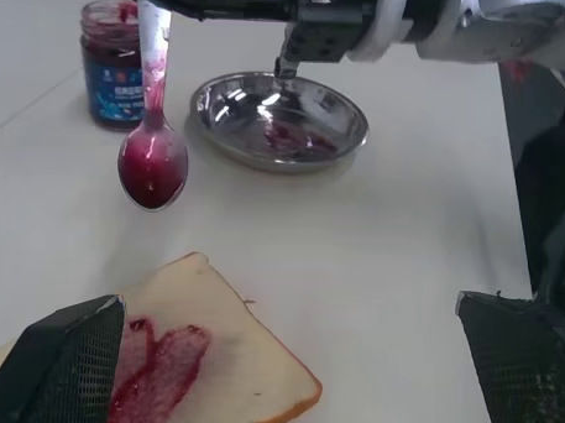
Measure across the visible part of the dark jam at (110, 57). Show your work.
Actual size ≈ 9.1 cm
Edges: (106, 0), (117, 129)
Size in the image = sqrt((117 - 106)^2 + (129 - 0)^2) = 129 px
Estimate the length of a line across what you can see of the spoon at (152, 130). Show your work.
Actual size ≈ 8.8 cm
Edges: (152, 3), (152, 209)
Size in the image = 209 - 3 = 206 px
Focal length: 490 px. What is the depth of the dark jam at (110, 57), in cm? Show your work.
Depth = focal length * actual size / size in the image = 490 * 9.1 / 129 = 34.6 cm
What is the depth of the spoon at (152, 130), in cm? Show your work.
Depth = focal length * actual size / size in the image = 490 * 8.8 / 206 = 20.9 cm
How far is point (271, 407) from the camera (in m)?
0.217
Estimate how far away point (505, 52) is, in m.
0.237
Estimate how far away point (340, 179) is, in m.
0.369
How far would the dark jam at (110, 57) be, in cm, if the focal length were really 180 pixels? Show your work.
Depth = focal length * actual size / size in the image = 180 * 9.1 / 129 = 12.7 cm
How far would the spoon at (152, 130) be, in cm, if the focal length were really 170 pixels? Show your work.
Depth = focal length * actual size / size in the image = 170 * 8.8 / 206 = 7.3 cm
